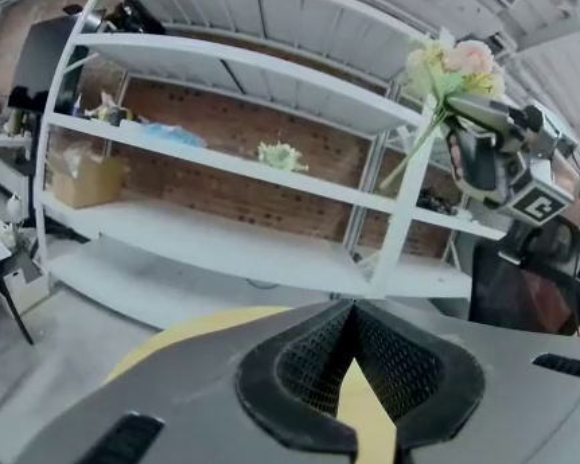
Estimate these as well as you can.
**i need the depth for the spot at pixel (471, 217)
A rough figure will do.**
The depth is 113 cm.

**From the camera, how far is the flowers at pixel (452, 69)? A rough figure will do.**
The flowers at pixel (452, 69) sits about 14 cm away.

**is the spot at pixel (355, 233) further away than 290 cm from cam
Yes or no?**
No

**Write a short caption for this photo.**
Handheld gripper with a bouquet near white shelves

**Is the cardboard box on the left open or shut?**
It looks open.

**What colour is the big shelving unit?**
The shelving unit is white.

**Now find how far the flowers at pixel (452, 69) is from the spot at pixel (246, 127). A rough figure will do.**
138 cm

